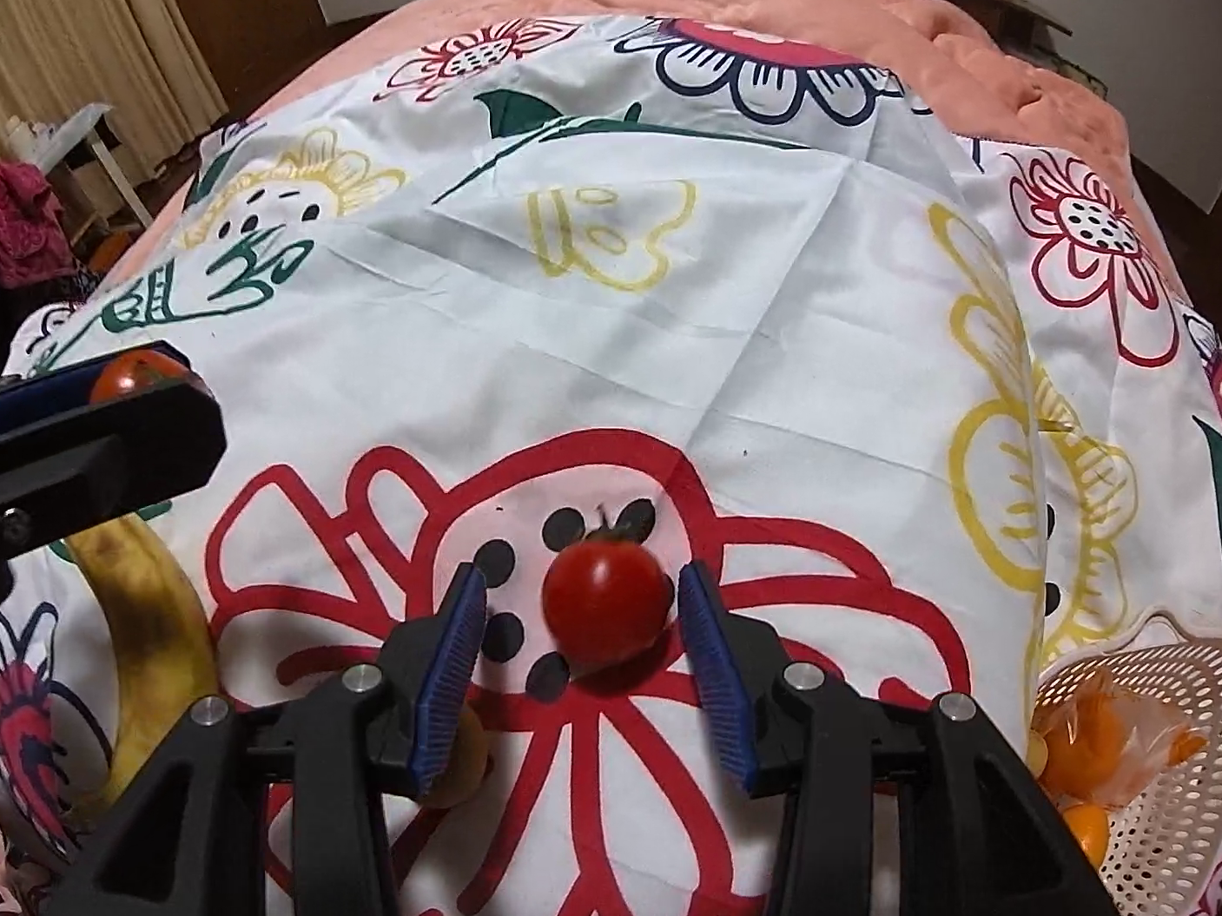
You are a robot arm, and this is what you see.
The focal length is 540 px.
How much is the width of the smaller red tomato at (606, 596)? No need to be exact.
28 mm

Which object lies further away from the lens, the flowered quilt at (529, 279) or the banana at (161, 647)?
the flowered quilt

